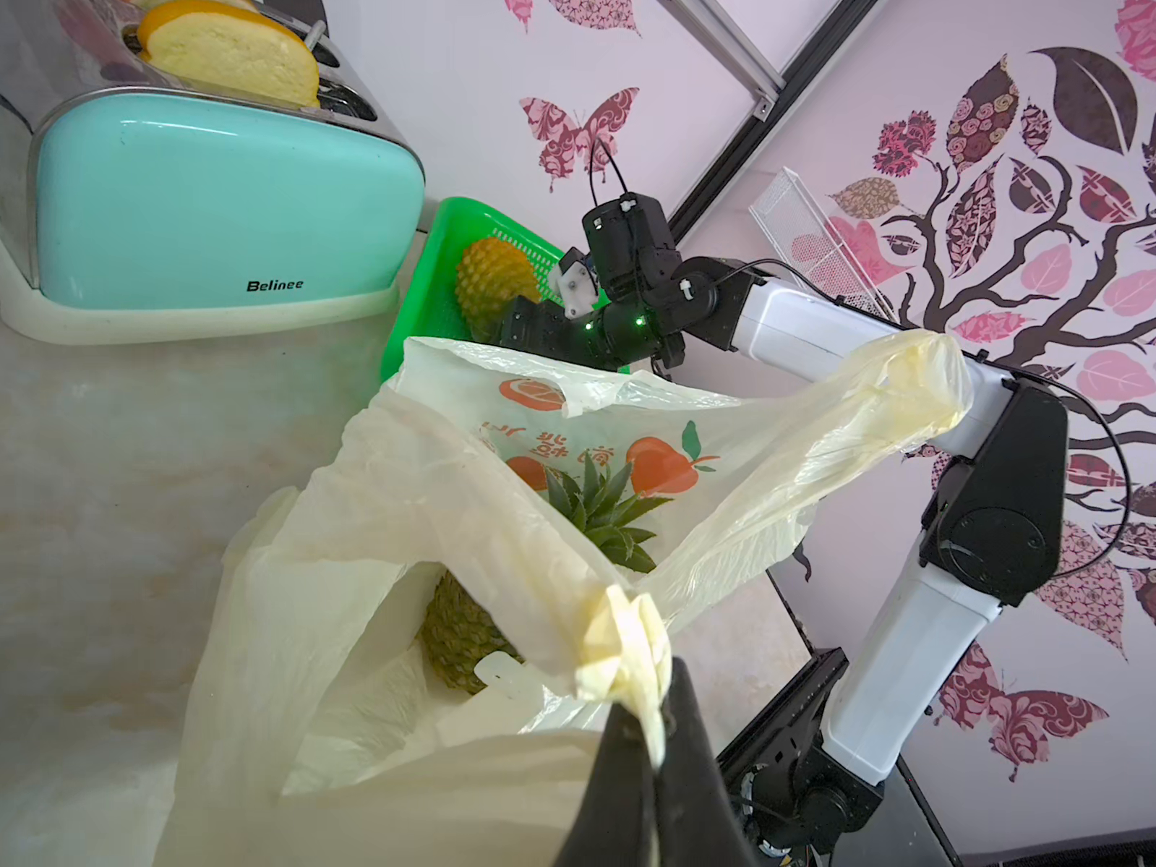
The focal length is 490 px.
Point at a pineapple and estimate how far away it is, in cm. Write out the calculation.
Location: (494, 269)
Opposite edges: (458, 302), (532, 269)
Size in the image = sqrt((532 - 458)^2 + (302 - 269)^2) = 81 px
Real size ≈ 9.6 cm
Depth = focal length * real size / size in the image = 490 * 9.6 / 81 = 58.1 cm
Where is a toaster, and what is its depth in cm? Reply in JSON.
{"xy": [171, 209], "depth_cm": 31.9}
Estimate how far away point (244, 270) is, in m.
0.382
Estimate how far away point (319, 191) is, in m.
0.379
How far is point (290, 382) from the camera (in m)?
0.434
